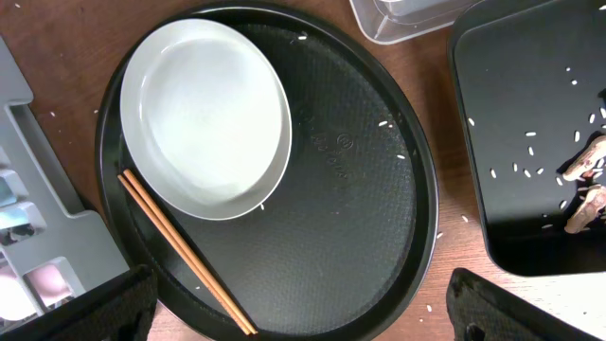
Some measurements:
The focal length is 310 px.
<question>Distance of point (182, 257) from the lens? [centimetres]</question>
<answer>approx. 35.7 centimetres</answer>
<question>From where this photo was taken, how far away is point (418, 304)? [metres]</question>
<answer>approx. 0.287 metres</answer>
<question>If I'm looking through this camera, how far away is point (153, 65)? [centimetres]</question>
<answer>approx. 30.0 centimetres</answer>
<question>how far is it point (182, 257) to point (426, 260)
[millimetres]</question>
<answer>approx. 264 millimetres</answer>
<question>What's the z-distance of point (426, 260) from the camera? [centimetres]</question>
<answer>approx. 25.3 centimetres</answer>
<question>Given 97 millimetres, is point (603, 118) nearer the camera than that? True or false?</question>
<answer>false</answer>
